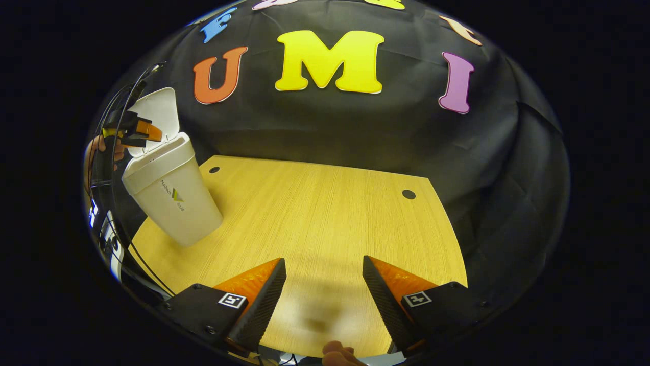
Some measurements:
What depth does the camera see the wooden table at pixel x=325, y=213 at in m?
Around 0.475 metres.
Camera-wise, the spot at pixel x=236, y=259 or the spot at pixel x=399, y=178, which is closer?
The spot at pixel x=236, y=259 is closest.
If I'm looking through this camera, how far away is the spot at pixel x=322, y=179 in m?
The depth is 0.614 metres.
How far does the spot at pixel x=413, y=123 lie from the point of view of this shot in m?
That's 0.485 metres.
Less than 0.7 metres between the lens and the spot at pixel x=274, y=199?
Yes
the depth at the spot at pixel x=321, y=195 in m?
Maybe 0.542 metres.
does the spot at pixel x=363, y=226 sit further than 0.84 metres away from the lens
No
